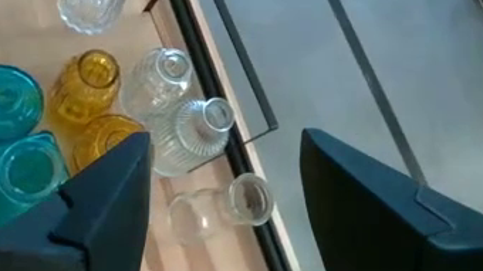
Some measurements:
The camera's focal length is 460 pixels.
Input: Relative to the amber-yellow vase seen at (84,90), is steering to the right a move away from or toward it?
Output: away from
Input: Which image half, right or left, should the arm drop a lid in so it shares a side with the yellow vase seen at (110,128)?
Output: left
